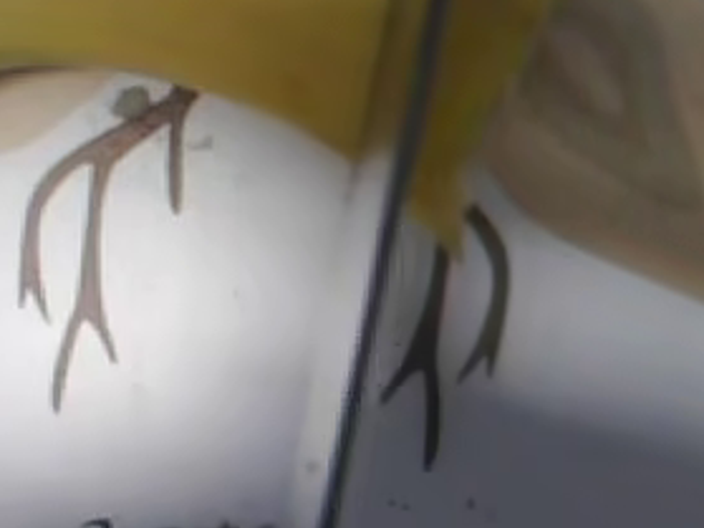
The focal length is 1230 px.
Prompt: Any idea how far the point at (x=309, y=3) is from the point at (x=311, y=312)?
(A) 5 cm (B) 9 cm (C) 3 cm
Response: A

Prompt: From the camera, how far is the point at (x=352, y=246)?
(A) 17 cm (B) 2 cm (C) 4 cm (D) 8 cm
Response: A

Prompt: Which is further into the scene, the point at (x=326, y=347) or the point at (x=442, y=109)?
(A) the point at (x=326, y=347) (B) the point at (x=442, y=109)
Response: A

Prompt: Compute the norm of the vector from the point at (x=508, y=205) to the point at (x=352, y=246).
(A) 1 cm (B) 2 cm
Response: B

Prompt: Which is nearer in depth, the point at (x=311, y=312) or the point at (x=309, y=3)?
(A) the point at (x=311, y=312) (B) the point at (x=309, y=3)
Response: B

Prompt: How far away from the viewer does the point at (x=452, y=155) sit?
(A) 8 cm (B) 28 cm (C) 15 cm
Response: C

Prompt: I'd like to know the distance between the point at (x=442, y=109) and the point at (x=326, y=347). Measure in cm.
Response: 4 cm

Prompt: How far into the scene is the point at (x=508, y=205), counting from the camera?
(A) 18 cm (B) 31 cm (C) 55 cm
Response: A

